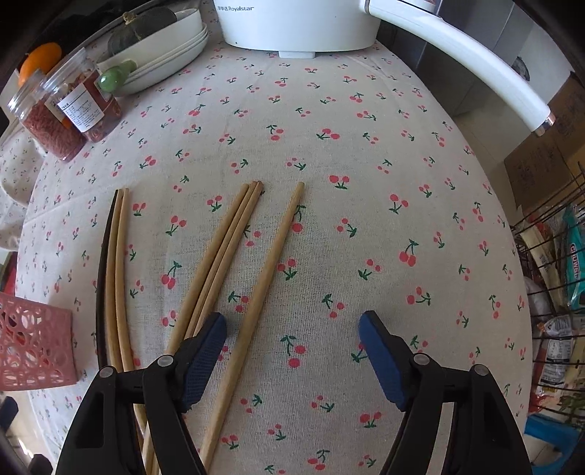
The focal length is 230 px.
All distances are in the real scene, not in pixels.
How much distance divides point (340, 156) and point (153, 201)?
0.464 feet

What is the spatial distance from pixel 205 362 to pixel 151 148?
179 millimetres

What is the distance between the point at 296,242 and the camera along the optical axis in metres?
0.132

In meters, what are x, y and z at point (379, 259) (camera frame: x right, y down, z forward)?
(0.051, 0.002, 0.129)

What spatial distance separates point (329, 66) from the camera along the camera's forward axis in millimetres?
182

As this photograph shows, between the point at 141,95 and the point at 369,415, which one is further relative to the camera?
the point at 141,95

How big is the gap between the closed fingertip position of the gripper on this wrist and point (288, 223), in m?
0.057

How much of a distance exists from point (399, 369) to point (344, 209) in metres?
0.099

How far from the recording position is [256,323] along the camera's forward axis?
0.391 feet

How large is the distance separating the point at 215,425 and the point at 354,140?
21.8 cm

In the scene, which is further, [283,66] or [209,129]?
[283,66]

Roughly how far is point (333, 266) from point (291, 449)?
0.116m

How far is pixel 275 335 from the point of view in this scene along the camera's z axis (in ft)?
0.386

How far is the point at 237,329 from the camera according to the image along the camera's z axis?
11.8cm

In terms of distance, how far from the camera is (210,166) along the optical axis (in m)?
0.146

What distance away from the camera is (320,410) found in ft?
0.345

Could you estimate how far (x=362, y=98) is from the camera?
16.8 cm

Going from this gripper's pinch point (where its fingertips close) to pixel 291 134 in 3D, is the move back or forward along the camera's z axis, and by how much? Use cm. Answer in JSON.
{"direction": "forward", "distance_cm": 2.4}

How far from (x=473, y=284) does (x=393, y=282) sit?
0.068 meters

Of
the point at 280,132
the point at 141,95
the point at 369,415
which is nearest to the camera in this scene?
the point at 369,415

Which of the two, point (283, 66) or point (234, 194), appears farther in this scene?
point (283, 66)

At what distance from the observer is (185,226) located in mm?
135

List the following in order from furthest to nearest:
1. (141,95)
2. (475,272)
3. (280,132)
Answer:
(141,95), (280,132), (475,272)

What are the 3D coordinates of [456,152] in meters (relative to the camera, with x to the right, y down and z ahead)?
(0.153, -0.099, 0.154)

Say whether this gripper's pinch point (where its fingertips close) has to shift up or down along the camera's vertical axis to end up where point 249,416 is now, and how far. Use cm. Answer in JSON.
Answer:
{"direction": "down", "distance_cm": 5.5}

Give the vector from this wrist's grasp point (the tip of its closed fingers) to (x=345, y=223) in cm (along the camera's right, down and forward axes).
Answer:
(3.0, -5.7, 0.6)

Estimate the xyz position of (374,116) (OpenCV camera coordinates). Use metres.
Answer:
(0.071, -0.124, 0.161)
